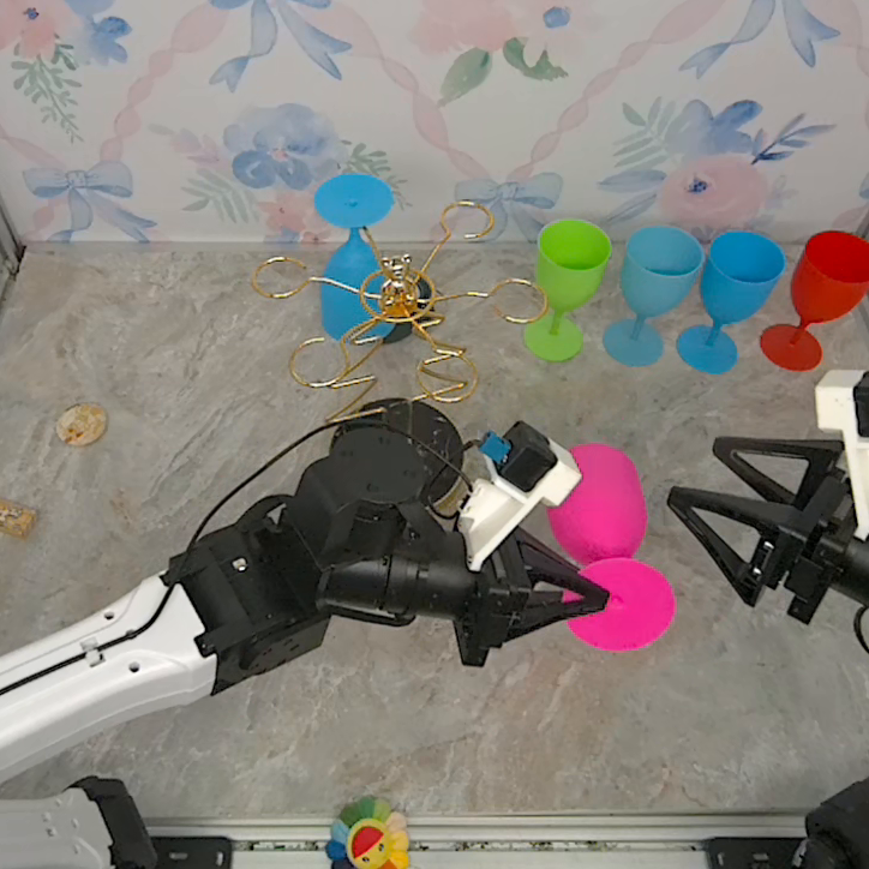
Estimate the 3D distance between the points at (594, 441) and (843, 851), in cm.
47.7
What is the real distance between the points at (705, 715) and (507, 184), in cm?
67.9
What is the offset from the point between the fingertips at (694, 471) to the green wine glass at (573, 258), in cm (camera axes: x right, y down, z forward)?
0.5, -17.9, 41.1
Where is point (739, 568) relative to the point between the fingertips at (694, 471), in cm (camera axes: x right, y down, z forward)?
1.0, 5.2, -5.1
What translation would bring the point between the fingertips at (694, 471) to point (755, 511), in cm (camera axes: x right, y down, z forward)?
1.1, 1.3, -7.3
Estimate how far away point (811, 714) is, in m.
0.85
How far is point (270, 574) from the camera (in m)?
0.54
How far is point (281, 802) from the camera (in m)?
0.80
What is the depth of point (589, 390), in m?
1.09
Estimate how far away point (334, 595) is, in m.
0.52
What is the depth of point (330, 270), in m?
0.92
